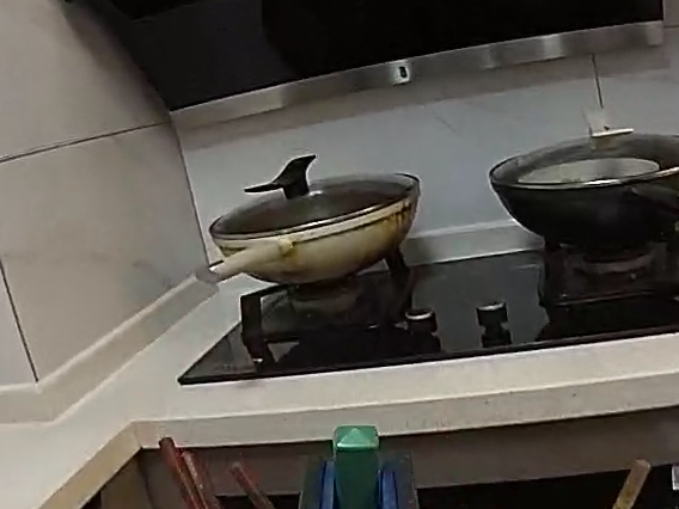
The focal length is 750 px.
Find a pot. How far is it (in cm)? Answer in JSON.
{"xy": [326, 231], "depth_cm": 98.3}
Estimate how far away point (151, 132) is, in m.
1.292
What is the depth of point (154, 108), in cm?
131.1
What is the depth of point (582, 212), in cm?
90.8
